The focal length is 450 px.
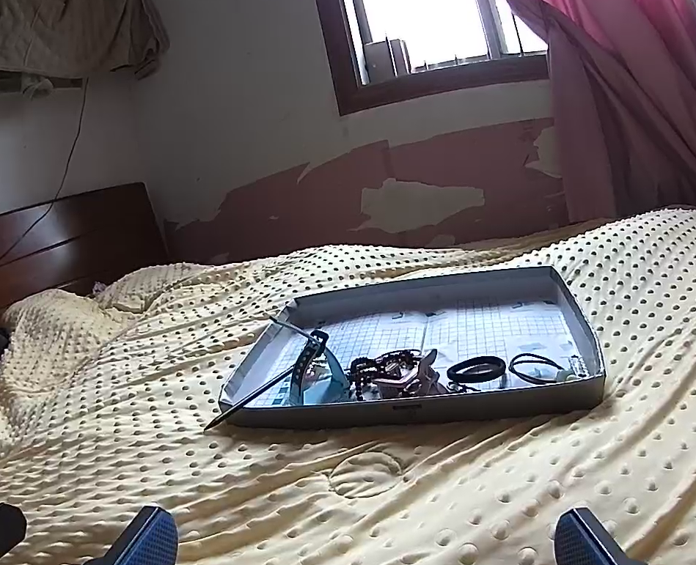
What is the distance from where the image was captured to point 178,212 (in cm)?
173.7

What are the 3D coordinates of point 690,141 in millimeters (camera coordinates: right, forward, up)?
(859, 884, 426)

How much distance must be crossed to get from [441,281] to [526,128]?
839 millimetres

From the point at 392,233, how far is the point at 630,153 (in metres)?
0.759

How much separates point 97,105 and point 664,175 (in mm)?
1932

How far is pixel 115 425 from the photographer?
0.425m

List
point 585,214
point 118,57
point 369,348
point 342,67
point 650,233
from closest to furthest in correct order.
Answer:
point 369,348
point 650,233
point 585,214
point 342,67
point 118,57

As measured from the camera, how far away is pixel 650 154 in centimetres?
97.7

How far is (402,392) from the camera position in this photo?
0.367 m

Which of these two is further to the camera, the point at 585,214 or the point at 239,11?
the point at 239,11

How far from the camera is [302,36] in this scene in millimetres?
1362

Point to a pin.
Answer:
(263, 388)

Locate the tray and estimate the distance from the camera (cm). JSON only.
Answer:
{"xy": [411, 413], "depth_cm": 35.1}

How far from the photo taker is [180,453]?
36.0 cm

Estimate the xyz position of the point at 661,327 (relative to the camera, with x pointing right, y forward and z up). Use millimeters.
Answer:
(315, 375, -28)

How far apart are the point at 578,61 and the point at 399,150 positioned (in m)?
0.602

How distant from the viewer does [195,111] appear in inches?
62.79

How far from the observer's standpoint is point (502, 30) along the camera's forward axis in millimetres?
1225

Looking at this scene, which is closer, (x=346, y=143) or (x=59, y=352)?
(x=59, y=352)
